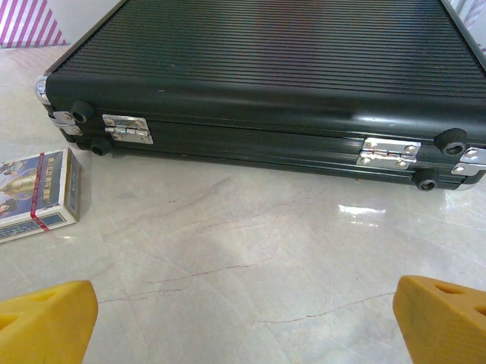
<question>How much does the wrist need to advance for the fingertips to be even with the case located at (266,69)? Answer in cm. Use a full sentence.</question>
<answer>The forward distance from the fingertips along the gripper's pointing direction to the case located at (266,69) is 14.3 cm.</answer>
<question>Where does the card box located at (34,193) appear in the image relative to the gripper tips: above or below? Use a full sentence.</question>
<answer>The card box located at (34,193) appears above the gripper tips in the image.</answer>
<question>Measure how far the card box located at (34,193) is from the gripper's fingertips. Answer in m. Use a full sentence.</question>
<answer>The distance from the fingertips to the card box located at (34,193) is 0.171 m.</answer>
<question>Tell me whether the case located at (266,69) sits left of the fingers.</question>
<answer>no</answer>
